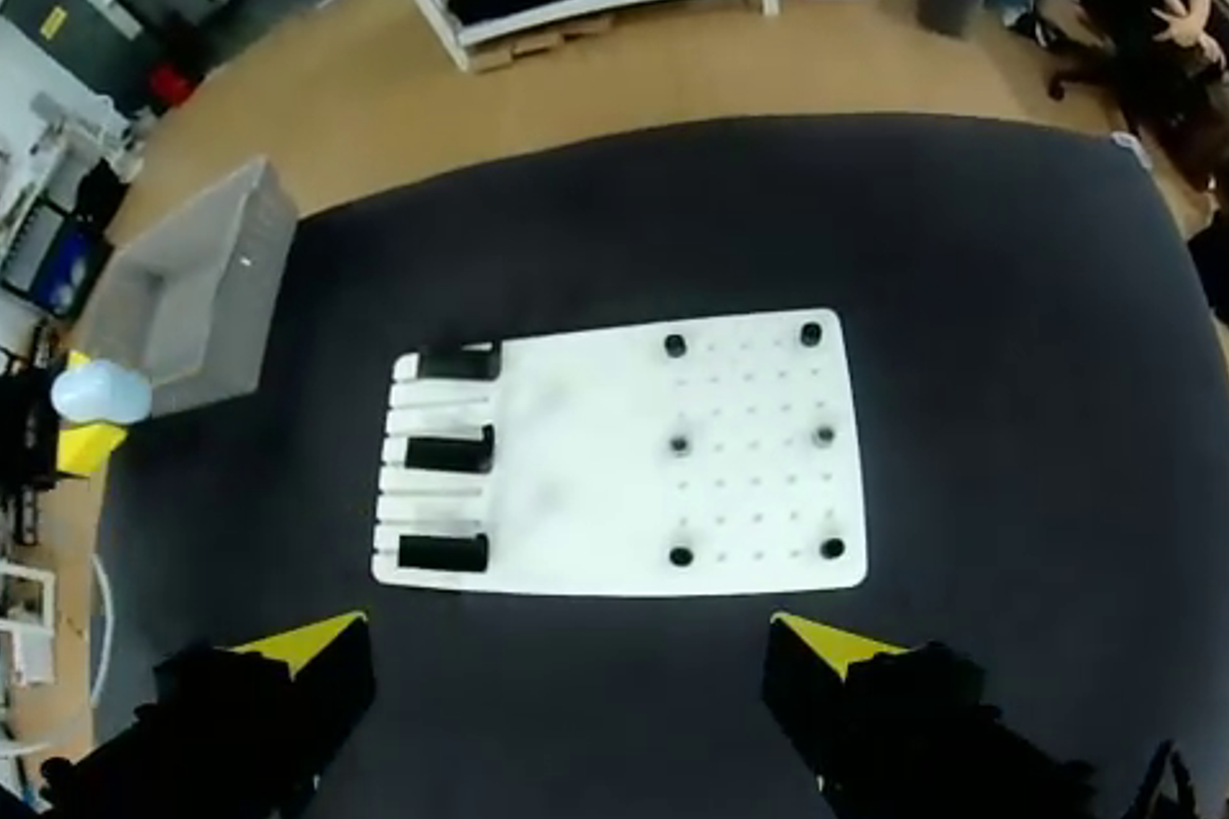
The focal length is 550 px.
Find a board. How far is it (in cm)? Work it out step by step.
Position in the image: (601, 475)
Opposite edges: (603, 331), (622, 596)
Span in pixels = √((622 - 603)² + (596 - 331)²) = 266 px
Physical span ≈ 15.8 cm
Distance = focal length × physical span / span in pixels = 550 × 15.8 / 266 = 32.7 cm
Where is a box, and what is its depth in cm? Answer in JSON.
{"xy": [199, 282], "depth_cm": 52.1}
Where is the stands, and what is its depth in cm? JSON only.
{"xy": [441, 451], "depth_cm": 31.8}
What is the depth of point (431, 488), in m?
0.34
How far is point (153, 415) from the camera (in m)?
0.46
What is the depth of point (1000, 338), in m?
0.27
